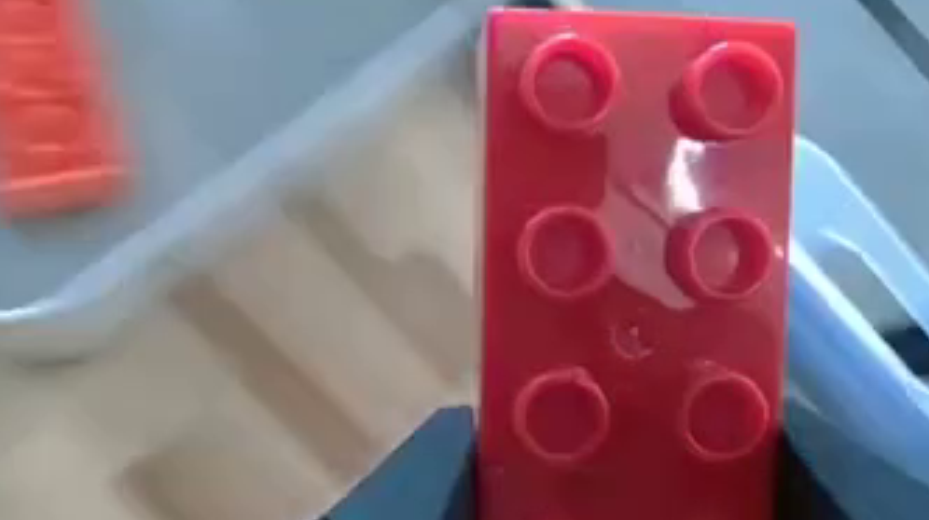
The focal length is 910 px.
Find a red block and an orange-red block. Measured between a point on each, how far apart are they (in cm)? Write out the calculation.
Red block: at (633, 314), depth ≈ 9.0 cm
Orange-red block: at (34, 85), depth ≈ 23.8 cm
Difference in the image plane ≈ 15.0 cm
Depth difference = 23.8 − 9.0 = 14.8 cm
Distance = √(difference in the image plane² + depth difference²) = √(15.0² + 14.8²) = 21.1 cm
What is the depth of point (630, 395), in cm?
9.0
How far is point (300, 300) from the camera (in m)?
0.269
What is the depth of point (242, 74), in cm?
28.0
